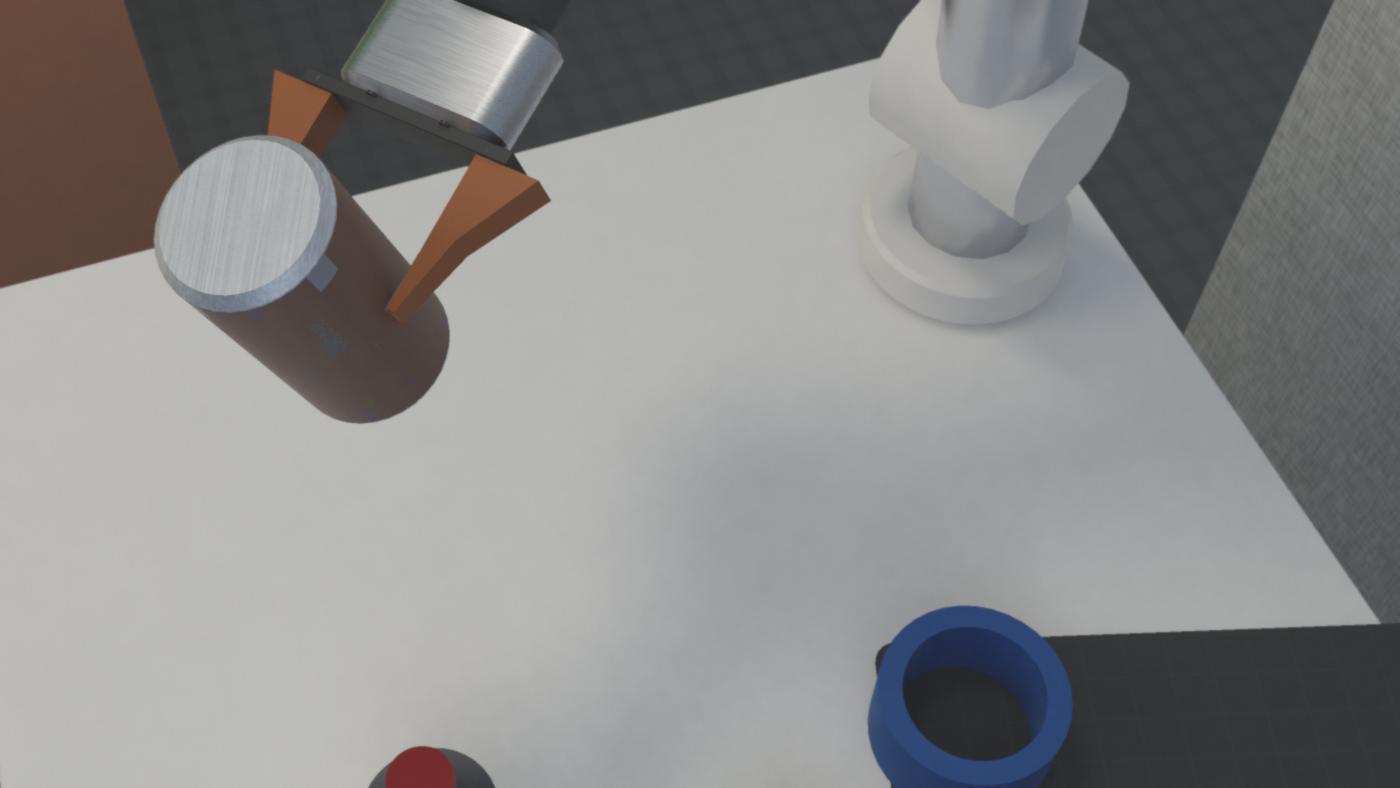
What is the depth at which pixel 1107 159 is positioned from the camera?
2282 millimetres

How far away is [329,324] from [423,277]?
41 millimetres

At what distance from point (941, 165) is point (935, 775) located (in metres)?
0.36

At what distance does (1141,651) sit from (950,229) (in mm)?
283

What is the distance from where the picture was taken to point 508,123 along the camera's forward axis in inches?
24.28

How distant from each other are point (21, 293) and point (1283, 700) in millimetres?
802

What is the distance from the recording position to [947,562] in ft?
3.17

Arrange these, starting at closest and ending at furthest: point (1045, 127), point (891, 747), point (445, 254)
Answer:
point (445, 254)
point (891, 747)
point (1045, 127)

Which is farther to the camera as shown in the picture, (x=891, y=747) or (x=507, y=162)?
(x=891, y=747)

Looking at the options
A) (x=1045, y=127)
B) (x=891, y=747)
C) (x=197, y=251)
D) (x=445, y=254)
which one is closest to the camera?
(x=197, y=251)

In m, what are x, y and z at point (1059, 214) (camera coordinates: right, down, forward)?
(0.233, -0.116, 1.075)

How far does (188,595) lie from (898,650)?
1.310ft

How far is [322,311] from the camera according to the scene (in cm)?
57.0

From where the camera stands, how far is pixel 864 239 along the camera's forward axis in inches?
42.43

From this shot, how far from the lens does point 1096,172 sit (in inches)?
89.29

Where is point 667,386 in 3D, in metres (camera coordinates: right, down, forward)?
(-0.020, -0.005, 1.031)

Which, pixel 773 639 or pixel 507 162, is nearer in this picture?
pixel 507 162

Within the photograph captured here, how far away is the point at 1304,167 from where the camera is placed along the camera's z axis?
148.2cm

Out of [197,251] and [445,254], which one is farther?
[445,254]

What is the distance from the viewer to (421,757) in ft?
2.43

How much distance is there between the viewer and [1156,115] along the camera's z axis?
2.33m

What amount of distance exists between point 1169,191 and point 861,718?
152.0cm

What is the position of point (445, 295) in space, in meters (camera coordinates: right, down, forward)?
(-0.163, -0.063, 1.066)
